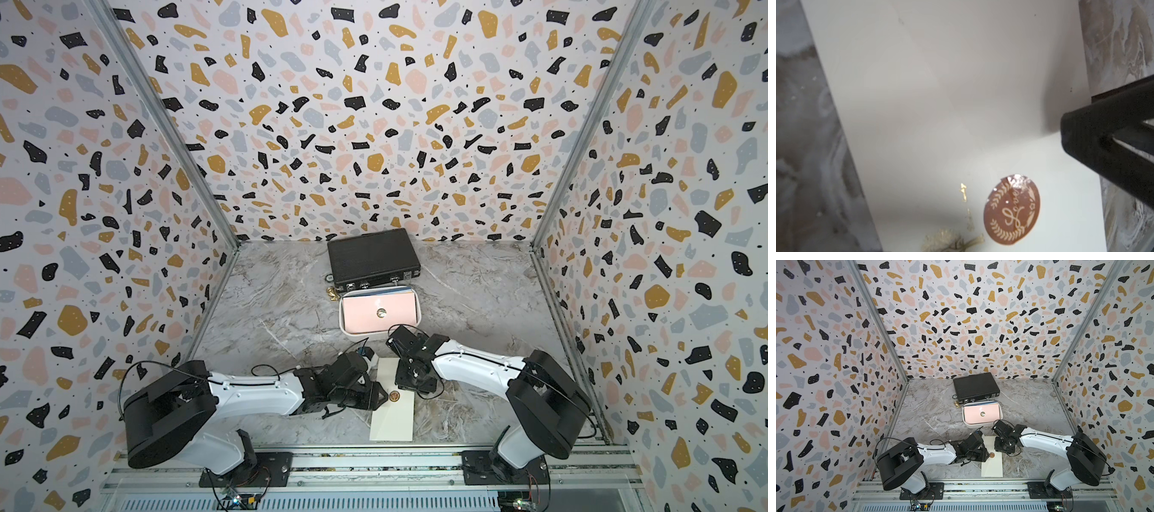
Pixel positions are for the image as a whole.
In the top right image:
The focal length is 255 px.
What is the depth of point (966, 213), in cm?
11.2
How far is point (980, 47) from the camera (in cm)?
10.8
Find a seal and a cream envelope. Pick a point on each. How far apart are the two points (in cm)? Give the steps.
Seal: pixel (1012, 209), depth ~ 12.6 cm
Cream envelope: pixel (943, 50), depth ~ 10.0 cm
Gap in the image plane ~ 7.4 cm
Depth gap = 12.6 - 10.0 = 2.6 cm
Straight-line distance = sqrt(gap in the image plane**2 + depth gap**2) = sqrt(7.4**2 + 2.6**2) = 7.8 cm
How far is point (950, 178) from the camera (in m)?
0.11
